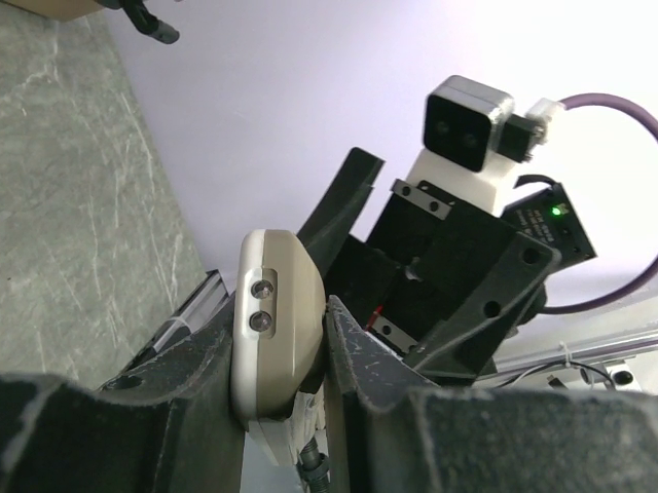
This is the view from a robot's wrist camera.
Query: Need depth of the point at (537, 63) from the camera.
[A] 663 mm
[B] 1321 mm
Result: A
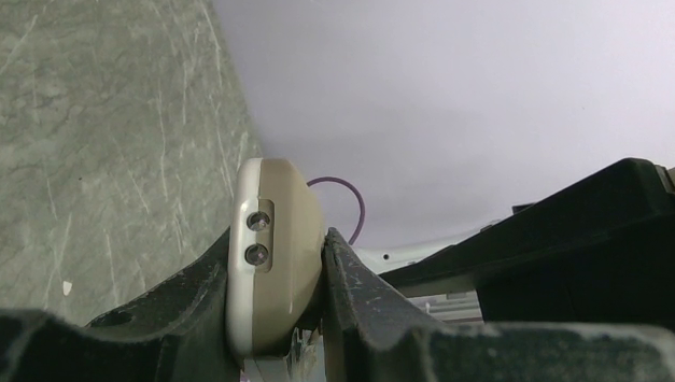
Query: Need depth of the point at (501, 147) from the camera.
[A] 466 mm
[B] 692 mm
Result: B
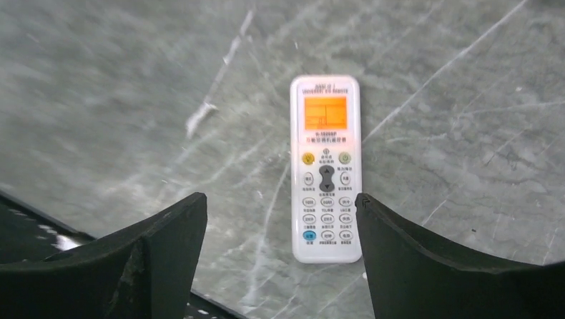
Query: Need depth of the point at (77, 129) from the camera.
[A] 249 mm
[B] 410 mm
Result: A
